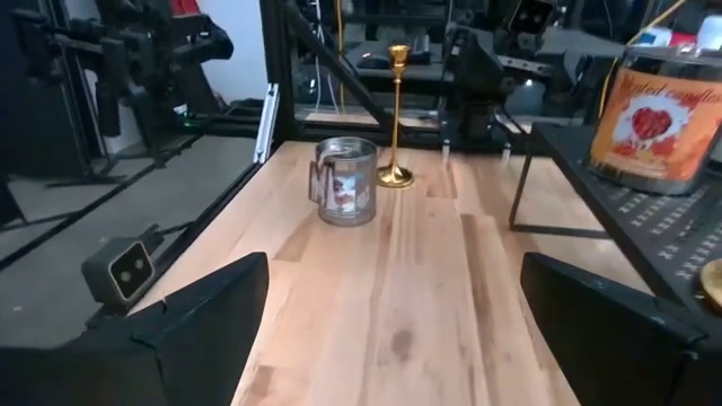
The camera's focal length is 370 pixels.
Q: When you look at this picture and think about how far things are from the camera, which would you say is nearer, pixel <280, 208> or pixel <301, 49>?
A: Pixel <280, 208>
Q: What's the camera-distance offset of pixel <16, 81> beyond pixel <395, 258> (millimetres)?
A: 1592 mm
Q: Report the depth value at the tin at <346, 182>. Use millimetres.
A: 429 mm
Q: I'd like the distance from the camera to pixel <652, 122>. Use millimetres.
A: 242 mm
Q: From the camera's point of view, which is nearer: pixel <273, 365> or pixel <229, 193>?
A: Pixel <273, 365>
